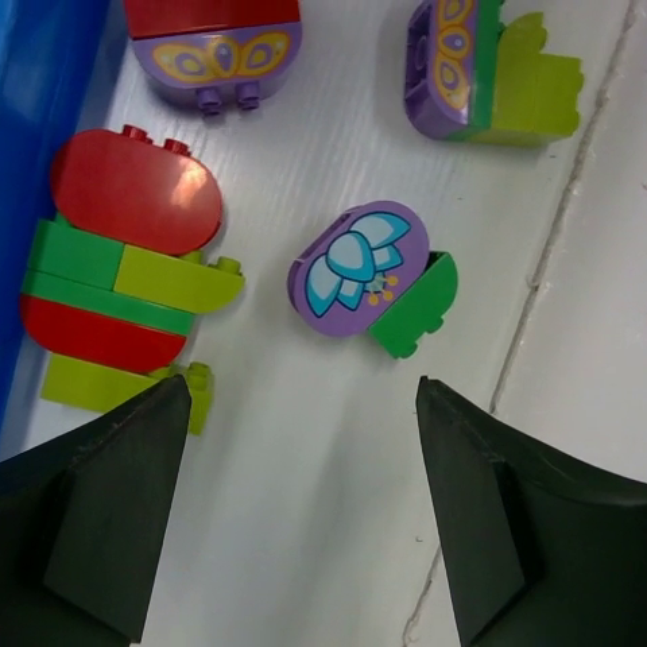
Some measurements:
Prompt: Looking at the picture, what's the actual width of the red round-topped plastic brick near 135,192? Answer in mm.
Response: 38 millimetres.

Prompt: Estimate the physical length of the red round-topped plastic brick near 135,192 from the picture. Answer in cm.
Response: 6.2 centimetres.

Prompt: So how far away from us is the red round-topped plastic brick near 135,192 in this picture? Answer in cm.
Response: 19.7 centimetres.

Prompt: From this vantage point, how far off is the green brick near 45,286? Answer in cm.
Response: 19.7 centimetres.

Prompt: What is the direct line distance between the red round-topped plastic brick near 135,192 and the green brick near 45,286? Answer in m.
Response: 0.049 metres.

